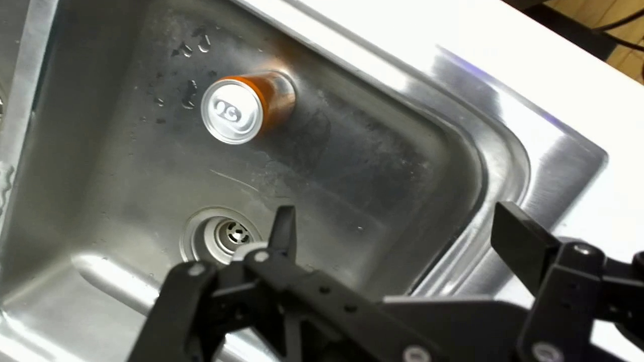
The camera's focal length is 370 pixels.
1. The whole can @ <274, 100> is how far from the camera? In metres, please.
I'd say 0.326 m.
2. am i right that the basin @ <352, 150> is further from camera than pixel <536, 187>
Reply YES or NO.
YES
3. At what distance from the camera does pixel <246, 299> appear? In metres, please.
It's roughly 0.108 m from the lens.
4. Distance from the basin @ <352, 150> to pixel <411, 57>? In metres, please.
Somewhere around 0.169 m.
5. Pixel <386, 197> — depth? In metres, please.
It's 0.409 m away.
